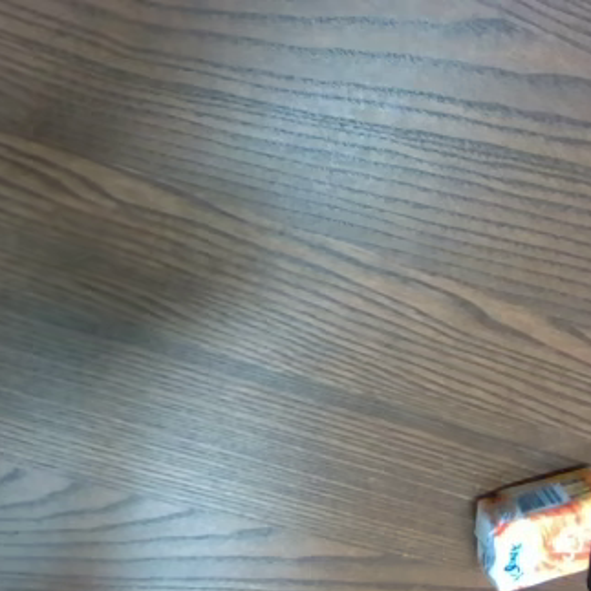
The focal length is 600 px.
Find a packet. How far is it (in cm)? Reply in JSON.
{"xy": [537, 520], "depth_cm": 32.3}
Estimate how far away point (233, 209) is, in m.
0.280
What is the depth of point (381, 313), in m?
0.305
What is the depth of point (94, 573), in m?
0.335
